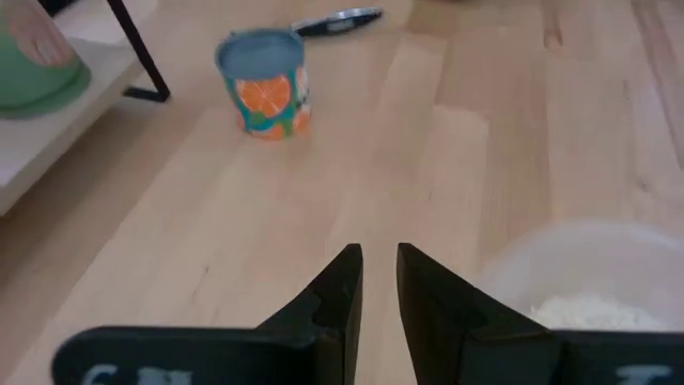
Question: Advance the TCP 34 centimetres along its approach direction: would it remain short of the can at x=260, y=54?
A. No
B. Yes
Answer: A

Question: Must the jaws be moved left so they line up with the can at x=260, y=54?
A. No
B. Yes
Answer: B

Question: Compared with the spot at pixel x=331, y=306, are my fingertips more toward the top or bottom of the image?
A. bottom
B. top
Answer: B

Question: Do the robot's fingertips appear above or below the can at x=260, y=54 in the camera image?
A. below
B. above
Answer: A

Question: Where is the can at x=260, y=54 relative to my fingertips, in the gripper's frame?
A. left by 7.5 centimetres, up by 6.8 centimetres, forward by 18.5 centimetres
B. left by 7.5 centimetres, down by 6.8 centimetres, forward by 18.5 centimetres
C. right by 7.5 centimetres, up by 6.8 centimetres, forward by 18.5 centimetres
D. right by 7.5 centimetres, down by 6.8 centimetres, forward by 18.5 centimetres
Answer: A

